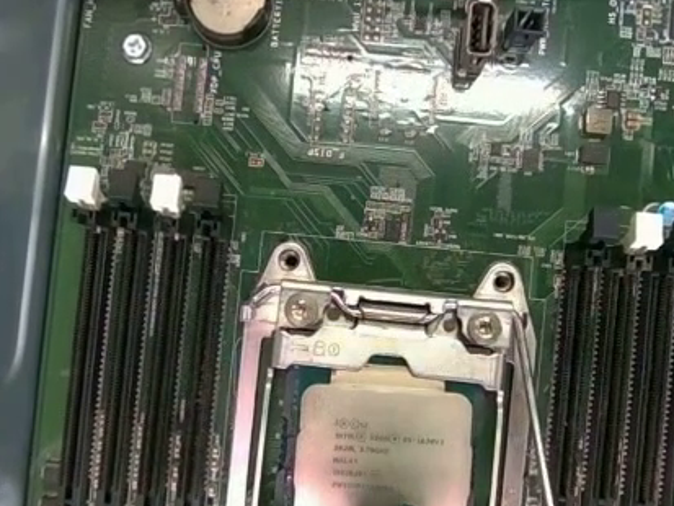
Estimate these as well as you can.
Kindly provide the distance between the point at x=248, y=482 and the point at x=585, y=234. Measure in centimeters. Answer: 10.5 cm.
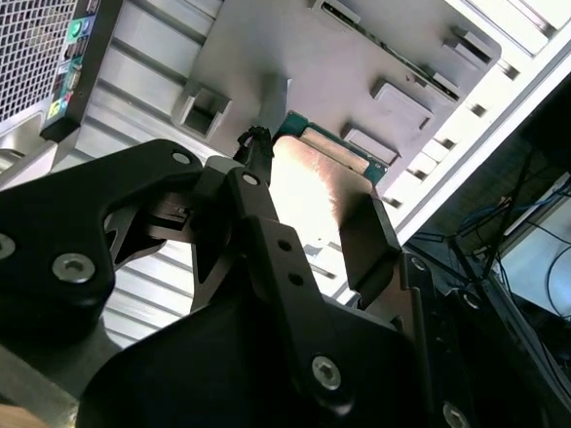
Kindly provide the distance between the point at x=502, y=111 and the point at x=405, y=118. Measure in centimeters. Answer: 9.3 cm.
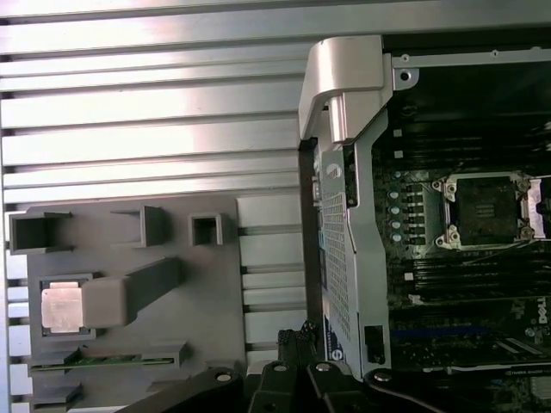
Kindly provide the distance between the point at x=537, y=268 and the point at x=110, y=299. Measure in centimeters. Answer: 37.4 cm.
